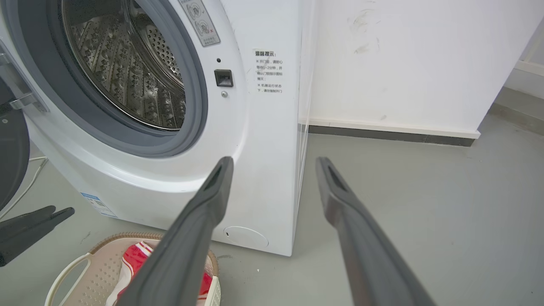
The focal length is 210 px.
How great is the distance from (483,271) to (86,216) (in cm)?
119.5

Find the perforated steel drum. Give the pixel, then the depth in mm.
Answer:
(127,64), 634 mm

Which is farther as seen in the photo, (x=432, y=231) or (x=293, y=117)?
(x=432, y=231)

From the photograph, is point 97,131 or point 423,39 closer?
point 97,131

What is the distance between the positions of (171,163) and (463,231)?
2.649 feet

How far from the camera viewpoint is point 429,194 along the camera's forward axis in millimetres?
685

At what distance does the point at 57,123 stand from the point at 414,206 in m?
0.973

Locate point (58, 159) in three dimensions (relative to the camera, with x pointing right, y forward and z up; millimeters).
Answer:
(-511, 481, -24)

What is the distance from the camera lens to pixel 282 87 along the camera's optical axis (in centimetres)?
24.3

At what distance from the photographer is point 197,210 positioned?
77 millimetres

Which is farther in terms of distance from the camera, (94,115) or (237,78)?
(94,115)

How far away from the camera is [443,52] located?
2.199ft

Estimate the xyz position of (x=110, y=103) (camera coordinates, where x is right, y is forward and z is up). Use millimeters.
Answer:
(-368, 471, 108)

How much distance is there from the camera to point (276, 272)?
53.3cm

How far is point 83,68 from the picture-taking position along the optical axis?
42.9 centimetres

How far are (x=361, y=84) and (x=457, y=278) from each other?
0.668m

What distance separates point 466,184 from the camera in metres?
0.705

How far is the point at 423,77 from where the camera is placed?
733 mm
